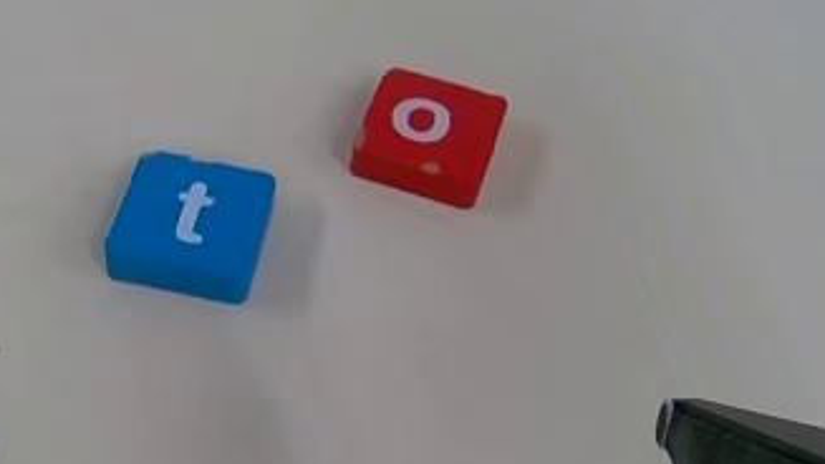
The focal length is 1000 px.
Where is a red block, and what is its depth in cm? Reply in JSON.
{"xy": [430, 132], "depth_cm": 23.3}
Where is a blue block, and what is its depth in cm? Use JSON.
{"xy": [187, 230], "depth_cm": 21.4}
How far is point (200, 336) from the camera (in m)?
0.21
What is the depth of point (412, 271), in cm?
22.2
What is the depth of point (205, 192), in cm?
21.9
